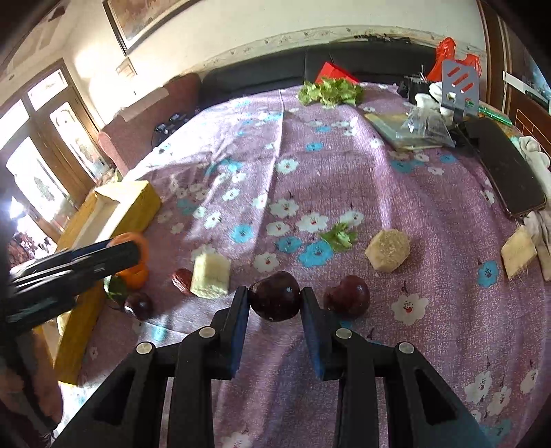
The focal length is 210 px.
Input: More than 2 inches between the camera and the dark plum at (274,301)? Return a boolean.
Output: true
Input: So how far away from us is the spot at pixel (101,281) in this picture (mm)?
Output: 185
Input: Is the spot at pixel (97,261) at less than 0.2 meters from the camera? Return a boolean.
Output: true
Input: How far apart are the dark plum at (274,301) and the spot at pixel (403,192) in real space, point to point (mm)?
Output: 135
